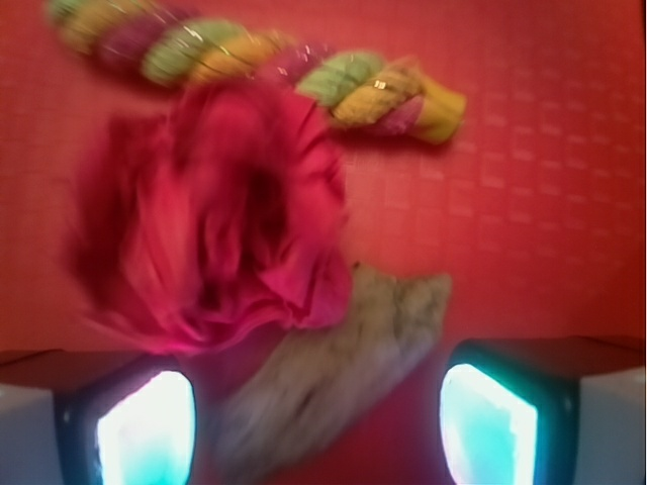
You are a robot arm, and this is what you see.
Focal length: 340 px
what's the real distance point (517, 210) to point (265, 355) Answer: That's roughly 7.1 cm.
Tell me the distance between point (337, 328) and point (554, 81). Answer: approx 8.7 cm
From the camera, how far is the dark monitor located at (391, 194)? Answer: I can't see the dark monitor here.
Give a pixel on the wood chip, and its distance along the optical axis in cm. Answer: (325, 369), 6.9 cm
